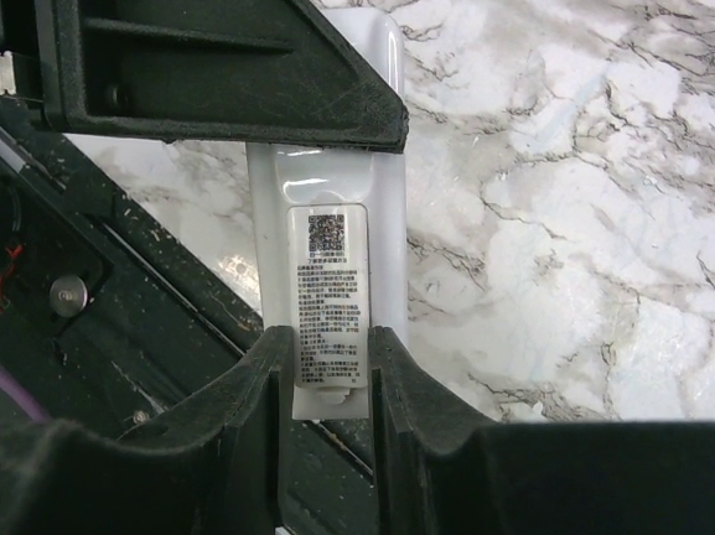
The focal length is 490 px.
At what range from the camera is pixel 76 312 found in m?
0.338

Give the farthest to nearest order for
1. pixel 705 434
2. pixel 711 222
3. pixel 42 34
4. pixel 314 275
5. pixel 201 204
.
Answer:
pixel 201 204 > pixel 711 222 > pixel 314 275 > pixel 42 34 > pixel 705 434

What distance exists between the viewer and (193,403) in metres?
0.088

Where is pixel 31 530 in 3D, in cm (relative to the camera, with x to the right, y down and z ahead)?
(-2.1, 1.7, 3.0)

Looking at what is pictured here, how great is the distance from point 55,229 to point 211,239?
11.9cm

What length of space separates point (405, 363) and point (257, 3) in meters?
0.094

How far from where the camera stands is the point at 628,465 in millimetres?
32

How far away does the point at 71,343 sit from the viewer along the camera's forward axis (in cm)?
34.0

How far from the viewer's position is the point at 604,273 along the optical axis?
0.284 meters

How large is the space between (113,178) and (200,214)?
0.073 metres

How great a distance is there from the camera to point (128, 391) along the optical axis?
330 millimetres

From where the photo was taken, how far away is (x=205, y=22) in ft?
0.394

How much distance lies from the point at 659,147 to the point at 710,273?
0.077 metres

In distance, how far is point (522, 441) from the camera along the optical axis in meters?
0.033

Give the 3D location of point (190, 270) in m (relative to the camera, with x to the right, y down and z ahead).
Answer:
(-0.116, 0.002, 0.336)

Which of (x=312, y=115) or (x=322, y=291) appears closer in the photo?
(x=312, y=115)

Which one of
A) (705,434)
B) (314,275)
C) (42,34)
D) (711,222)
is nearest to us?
(705,434)

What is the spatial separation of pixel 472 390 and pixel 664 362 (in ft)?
0.357

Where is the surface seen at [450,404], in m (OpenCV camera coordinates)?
(0.016, 0.024, 0.085)

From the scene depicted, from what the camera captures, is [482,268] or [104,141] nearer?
[482,268]

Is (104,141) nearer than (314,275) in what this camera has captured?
No

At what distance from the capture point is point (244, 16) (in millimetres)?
121

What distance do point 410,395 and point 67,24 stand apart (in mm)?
109
